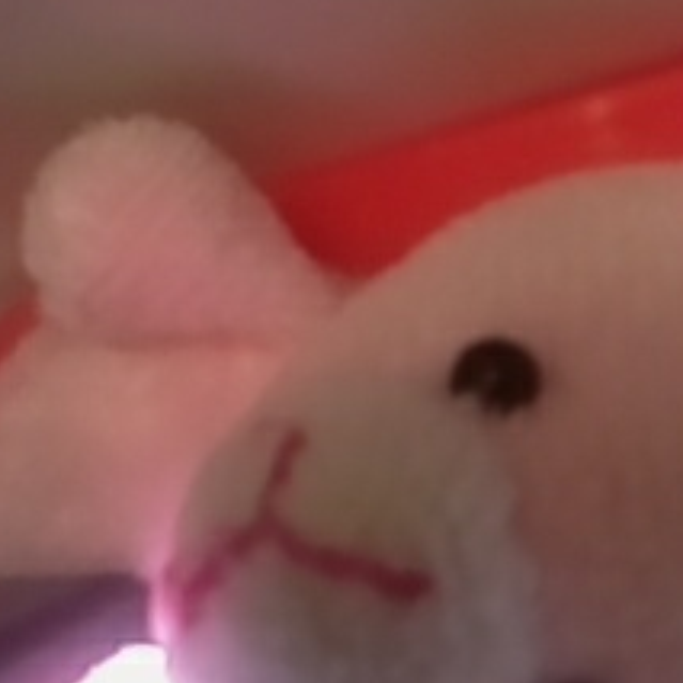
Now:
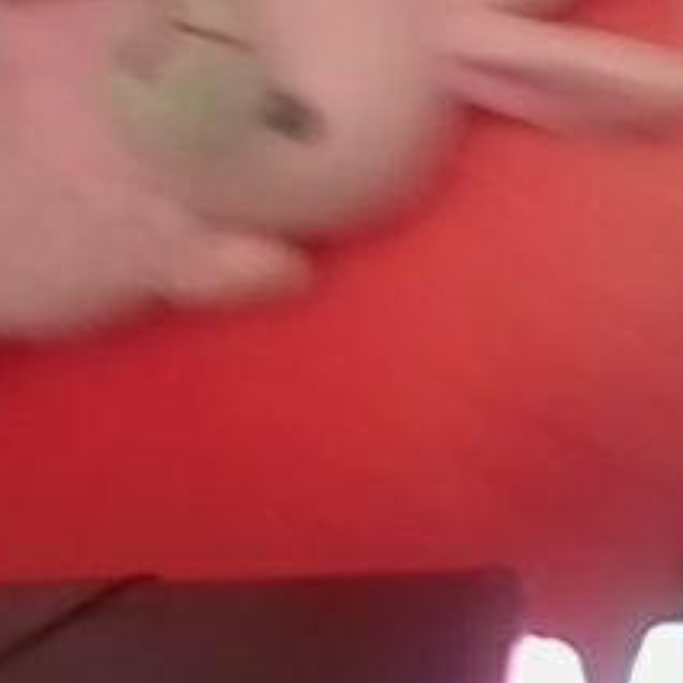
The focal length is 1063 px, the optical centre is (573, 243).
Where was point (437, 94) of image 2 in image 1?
moved
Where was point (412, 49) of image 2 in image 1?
moved
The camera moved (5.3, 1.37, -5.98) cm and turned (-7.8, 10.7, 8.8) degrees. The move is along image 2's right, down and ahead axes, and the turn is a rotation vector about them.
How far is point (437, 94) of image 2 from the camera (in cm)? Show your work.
In image 1: it moved, so can't triangulate
Depth by eye ≈ 12.2 cm
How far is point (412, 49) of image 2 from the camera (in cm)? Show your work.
In image 1: it moved, so can't triangulate
Depth by eye ≈ 11.8 cm
